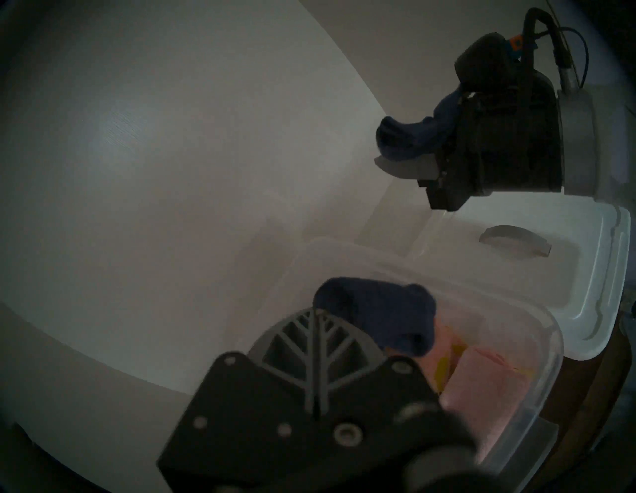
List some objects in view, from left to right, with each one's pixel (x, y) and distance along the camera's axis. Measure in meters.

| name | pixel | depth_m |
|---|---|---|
| pink cloth | [438, 365] | 0.337 |
| pink cloth | [483, 389] | 0.266 |

